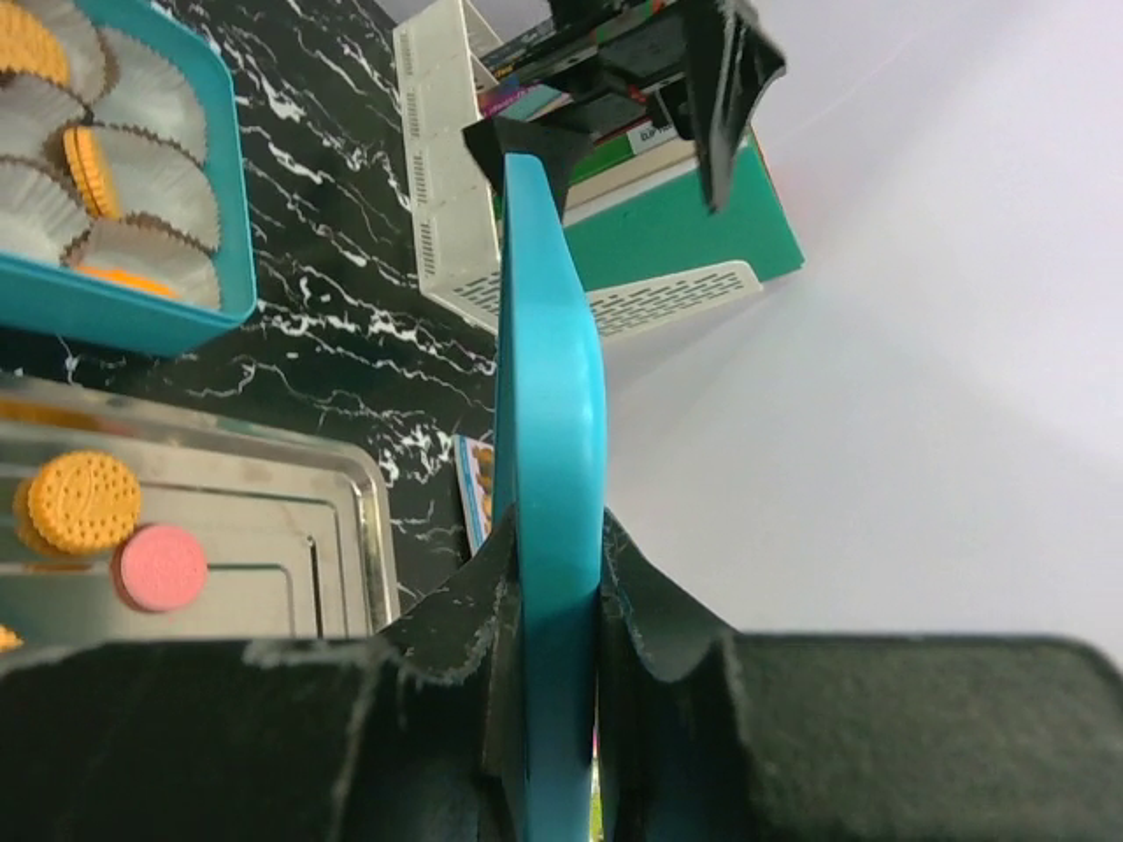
Query: If a marble started at the orange cookie near [83, 499] and rolled straight toward the left edge of the photo, would it cross the photo's centre line?
Result: no
Query: Sweeping sideways from the photo's centre, which direction gets you to the pink cookie near [162, 562] before you hit the edge, left or right?
Result: left
